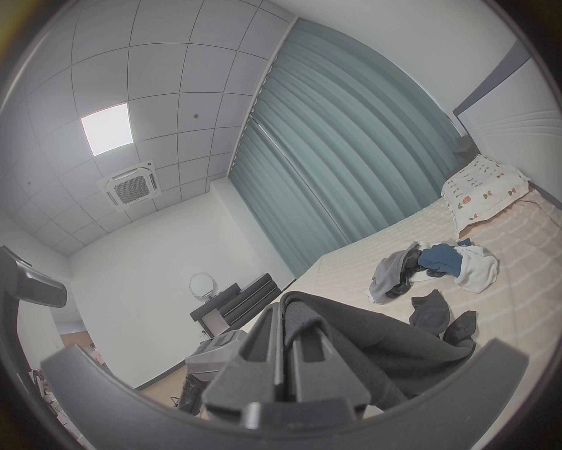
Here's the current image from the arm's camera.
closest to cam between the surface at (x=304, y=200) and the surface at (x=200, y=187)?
The surface at (x=304, y=200).
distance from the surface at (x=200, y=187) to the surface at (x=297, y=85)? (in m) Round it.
2.8 m.
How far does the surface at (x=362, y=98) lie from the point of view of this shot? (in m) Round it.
1.1 m.
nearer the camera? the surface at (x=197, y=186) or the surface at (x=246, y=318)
The surface at (x=246, y=318).
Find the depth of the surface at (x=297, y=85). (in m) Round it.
1.5 m.
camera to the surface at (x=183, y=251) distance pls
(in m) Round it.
2.7 m.
